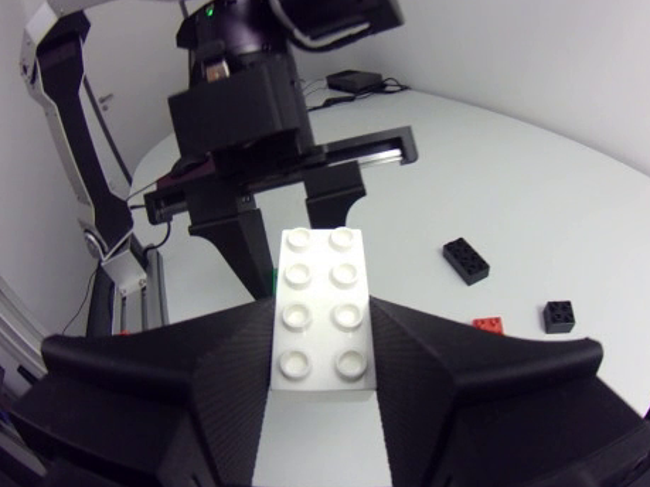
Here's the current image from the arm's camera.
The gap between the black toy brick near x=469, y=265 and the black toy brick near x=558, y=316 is 8.6 centimeters.
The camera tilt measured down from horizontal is 39 degrees.
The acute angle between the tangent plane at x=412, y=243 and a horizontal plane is 0 degrees.
